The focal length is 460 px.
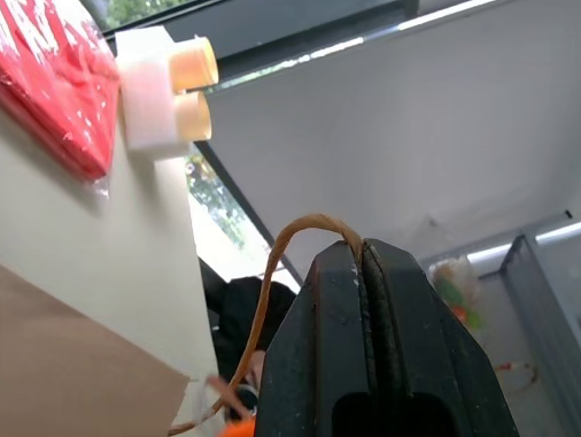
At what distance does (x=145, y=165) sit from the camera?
0.603 m

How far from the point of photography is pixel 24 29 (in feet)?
1.260

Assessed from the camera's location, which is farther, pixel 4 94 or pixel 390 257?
pixel 4 94

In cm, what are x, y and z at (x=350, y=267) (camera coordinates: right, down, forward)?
(1.1, 0.9, 8.0)

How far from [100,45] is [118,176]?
5.91 inches

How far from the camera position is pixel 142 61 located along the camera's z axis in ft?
1.918

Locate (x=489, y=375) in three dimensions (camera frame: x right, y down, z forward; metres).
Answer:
(0.028, 0.022, 0.063)

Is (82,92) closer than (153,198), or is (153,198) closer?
(82,92)

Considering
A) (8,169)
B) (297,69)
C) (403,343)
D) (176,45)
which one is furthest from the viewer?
(297,69)

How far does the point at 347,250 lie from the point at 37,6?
1.479 feet

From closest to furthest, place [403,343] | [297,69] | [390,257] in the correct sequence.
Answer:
[403,343] → [390,257] → [297,69]

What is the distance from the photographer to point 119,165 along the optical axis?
0.533 m

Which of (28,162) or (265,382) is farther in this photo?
(28,162)

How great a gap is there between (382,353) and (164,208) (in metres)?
0.591

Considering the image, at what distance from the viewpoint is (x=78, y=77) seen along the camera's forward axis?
44.8 centimetres

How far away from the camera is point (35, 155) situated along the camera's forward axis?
385 mm

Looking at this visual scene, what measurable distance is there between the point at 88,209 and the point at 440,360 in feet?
1.436

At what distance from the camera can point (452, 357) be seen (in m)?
0.064

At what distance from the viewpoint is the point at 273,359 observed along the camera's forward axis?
65mm

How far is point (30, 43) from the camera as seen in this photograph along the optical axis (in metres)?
0.386

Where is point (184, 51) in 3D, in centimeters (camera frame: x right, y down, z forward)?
(-13.5, -21.4, 58.8)

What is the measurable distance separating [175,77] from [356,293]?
0.569 m

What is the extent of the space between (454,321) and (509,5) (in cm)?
103.7
